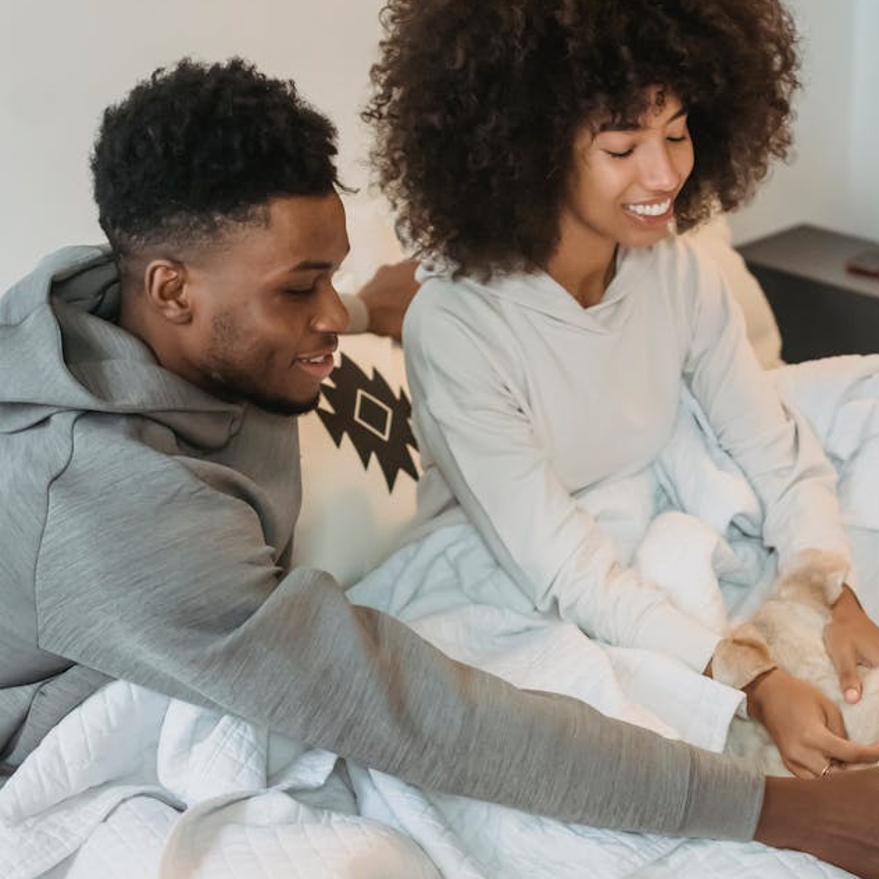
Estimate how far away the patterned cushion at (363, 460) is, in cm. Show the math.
Opposite edges: (365, 335), (352, 584)
True size ≈ 26.5 cm
Apparent size = √((365 - 352)² + (584 - 335)²) = 249 px
Focal length ≈ 1670 px
Distance from the camera = focal length · true size / apparent size = 1670 · 26.5 / 249 = 177.7 cm
